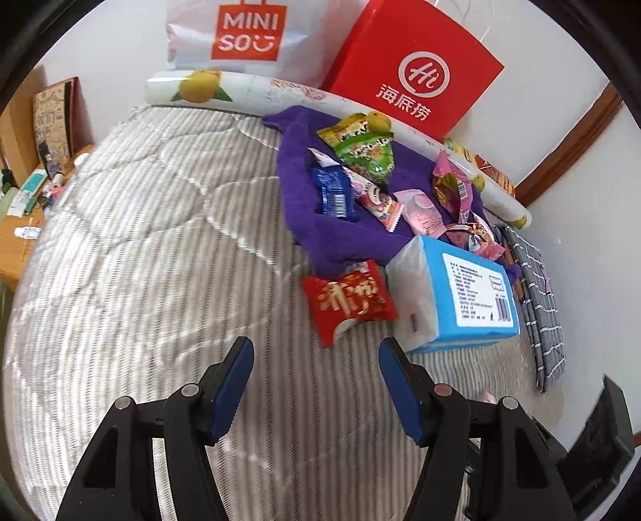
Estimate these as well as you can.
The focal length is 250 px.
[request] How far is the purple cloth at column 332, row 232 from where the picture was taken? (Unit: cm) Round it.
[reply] around 18 centimeters
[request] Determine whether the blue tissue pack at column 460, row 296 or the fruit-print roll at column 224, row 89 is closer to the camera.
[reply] the blue tissue pack
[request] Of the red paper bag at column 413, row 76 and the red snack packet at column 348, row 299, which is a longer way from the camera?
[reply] the red paper bag
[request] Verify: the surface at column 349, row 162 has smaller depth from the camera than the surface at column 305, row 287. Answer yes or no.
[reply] no
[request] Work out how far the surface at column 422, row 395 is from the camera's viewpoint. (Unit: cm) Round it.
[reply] around 7 centimeters
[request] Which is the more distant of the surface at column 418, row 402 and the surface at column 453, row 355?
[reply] the surface at column 453, row 355
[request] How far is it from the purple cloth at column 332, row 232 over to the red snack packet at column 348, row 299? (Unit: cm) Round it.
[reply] around 5 centimeters
